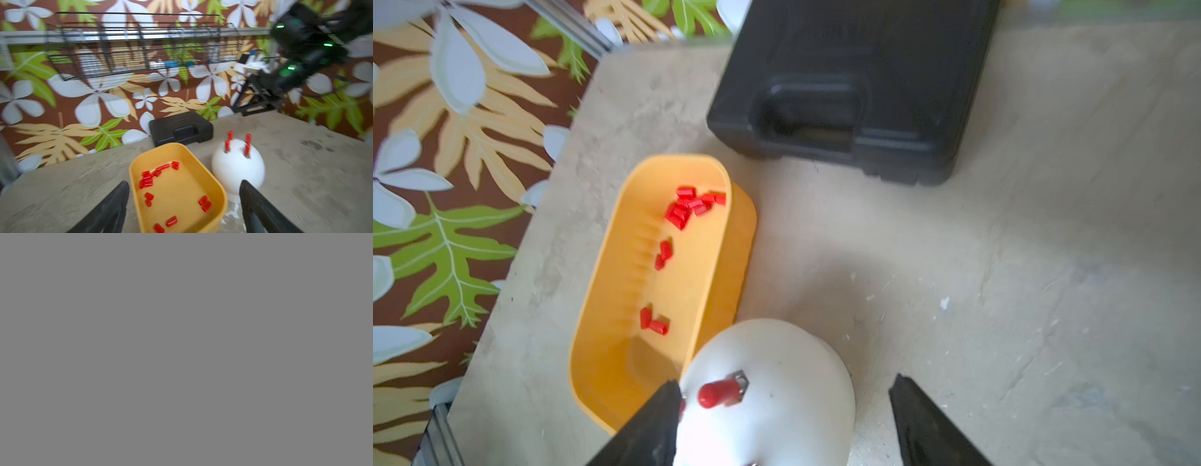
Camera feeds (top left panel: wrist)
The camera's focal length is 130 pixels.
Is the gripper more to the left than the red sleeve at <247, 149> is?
Yes

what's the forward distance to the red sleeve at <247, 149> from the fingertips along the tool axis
14.6 centimetres

